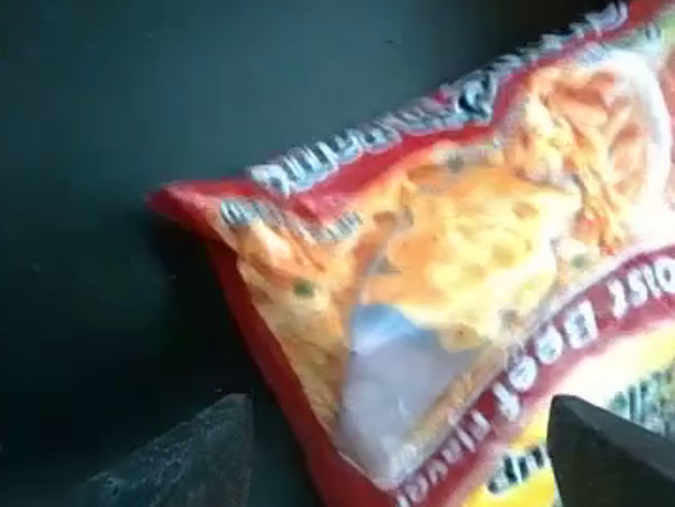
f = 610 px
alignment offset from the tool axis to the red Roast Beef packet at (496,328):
Right: 16 millimetres / up: 16 millimetres
